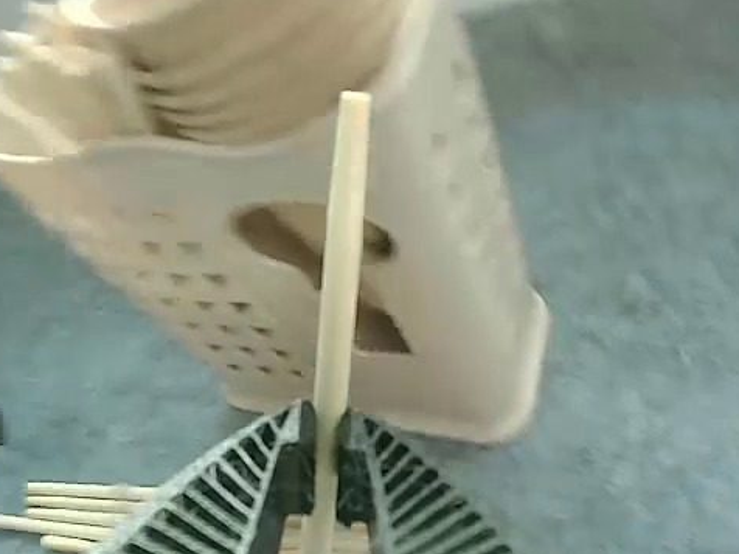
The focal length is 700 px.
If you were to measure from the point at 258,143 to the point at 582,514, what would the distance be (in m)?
0.166

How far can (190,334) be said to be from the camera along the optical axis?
0.268 m

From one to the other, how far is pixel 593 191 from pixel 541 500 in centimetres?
14.7

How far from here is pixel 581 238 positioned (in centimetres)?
30.7

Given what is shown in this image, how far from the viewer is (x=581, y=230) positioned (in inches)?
12.20

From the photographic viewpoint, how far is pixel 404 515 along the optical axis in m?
0.099

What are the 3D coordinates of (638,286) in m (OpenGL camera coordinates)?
(0.108, -0.004, -0.283)

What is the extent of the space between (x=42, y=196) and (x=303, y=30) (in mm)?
111

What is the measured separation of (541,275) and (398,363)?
3.79 inches

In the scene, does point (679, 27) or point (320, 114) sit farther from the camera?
point (679, 27)

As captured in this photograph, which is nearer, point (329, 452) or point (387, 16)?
point (329, 452)

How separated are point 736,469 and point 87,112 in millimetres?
222

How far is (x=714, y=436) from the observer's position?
237mm

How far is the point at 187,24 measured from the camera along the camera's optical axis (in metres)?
0.139

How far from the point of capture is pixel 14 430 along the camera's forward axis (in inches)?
14.09

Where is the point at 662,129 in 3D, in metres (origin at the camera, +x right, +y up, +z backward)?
(0.137, 0.069, -0.329)

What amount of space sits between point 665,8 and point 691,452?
0.833ft

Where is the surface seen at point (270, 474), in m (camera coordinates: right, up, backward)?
(-0.015, -0.031, -0.108)

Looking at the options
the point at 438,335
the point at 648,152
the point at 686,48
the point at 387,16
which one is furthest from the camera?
the point at 686,48

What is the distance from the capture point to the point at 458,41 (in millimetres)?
187

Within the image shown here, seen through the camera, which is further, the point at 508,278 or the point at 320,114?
the point at 508,278

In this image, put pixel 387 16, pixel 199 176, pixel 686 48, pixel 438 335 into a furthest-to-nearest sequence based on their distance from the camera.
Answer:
pixel 686 48 > pixel 438 335 > pixel 199 176 > pixel 387 16

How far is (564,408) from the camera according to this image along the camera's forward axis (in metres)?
0.262
